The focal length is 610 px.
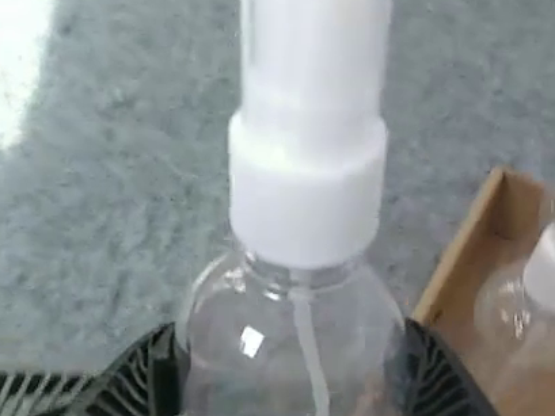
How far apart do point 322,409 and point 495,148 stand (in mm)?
341

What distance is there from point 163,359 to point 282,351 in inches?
1.03

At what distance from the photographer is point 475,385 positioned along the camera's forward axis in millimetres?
108

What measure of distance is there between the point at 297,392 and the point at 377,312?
21mm

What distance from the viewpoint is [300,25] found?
0.077 metres

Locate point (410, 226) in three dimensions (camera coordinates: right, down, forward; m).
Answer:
(0.086, 0.012, 0.391)

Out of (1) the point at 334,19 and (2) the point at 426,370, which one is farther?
(2) the point at 426,370

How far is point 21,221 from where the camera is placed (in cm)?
39.5

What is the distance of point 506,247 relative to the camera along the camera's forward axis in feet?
1.211

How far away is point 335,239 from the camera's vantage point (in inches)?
3.77

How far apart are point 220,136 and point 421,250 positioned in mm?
156

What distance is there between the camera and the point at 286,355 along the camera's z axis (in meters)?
0.109

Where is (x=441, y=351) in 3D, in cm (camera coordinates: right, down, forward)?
(3.3, 2.8, 11.8)

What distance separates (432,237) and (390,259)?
0.031 meters

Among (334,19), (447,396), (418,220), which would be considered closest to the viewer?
(334,19)

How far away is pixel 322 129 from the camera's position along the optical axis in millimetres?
85

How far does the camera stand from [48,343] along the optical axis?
1.135 feet

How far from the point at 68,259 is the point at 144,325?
0.070 meters

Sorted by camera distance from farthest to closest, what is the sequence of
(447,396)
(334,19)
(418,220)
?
(418,220) → (447,396) → (334,19)

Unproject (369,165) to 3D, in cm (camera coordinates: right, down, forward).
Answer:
(1.4, -0.6, 9.1)

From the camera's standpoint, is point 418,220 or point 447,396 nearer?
point 447,396

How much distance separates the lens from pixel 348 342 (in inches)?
4.32
